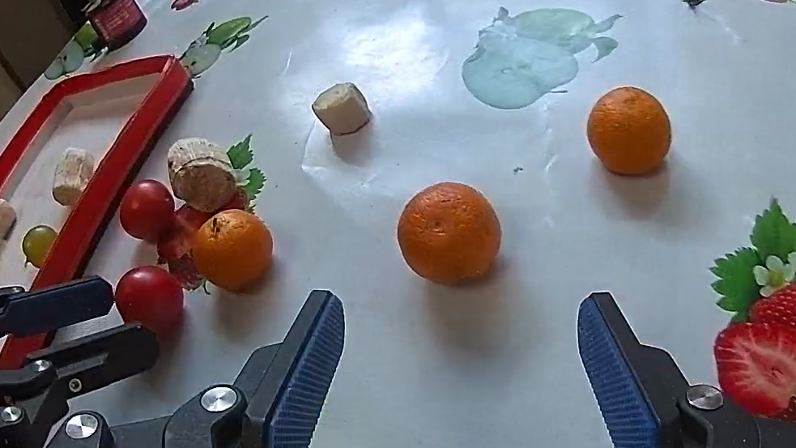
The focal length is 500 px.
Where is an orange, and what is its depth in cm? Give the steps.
Pixel: (448, 232)
Opposite edges: (397, 233), (501, 233)
Size in pixels = 501 - 397 = 104 px
Actual size ≈ 3.7 cm
Distance from the camera = focal length × actual size / size in pixels = 500 × 3.7 / 104 = 17.8 cm
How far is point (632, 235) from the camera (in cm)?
17.9
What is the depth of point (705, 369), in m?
0.140
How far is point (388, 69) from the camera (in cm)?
28.1
